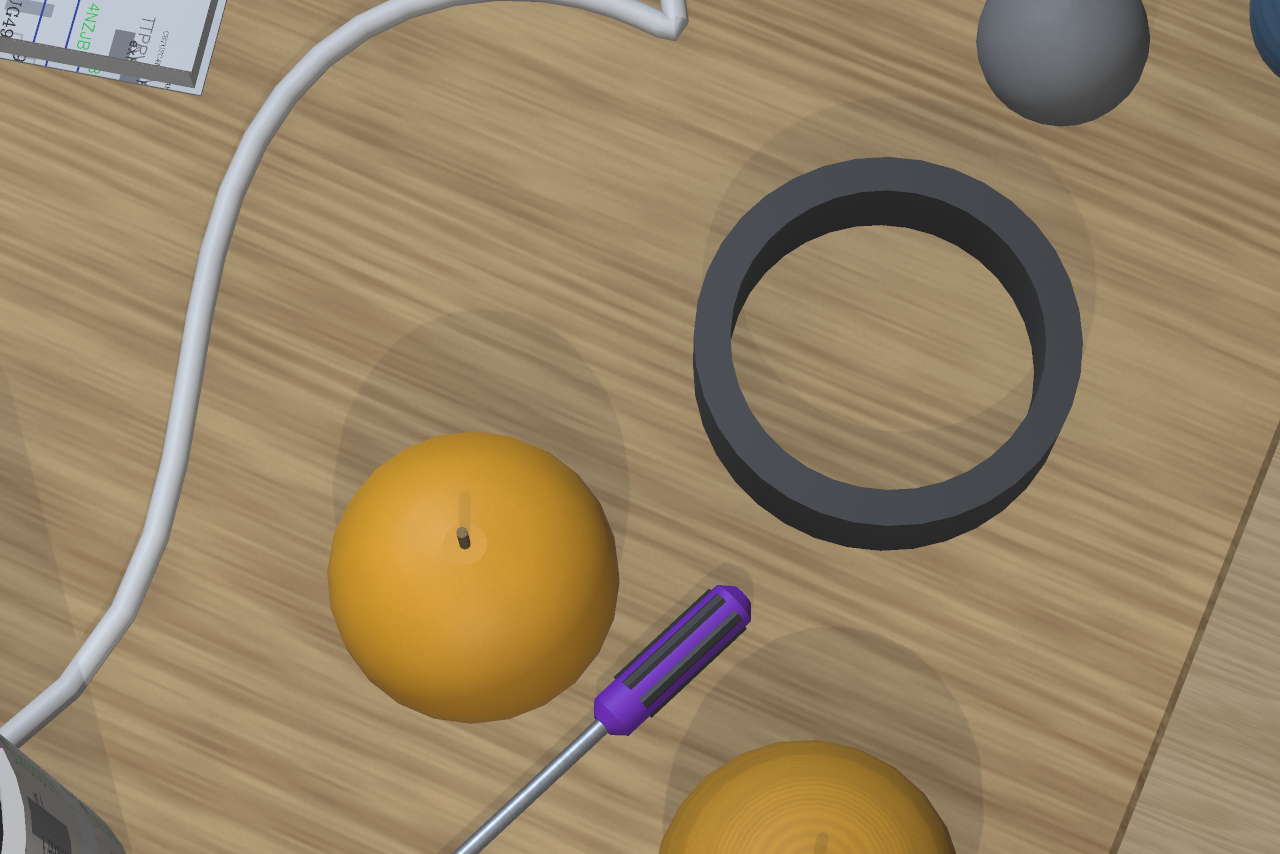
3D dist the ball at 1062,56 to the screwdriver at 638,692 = 18.5 centimetres
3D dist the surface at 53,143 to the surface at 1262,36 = 30.6 centimetres
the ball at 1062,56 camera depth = 69.3 centimetres
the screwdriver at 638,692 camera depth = 67.5 centimetres
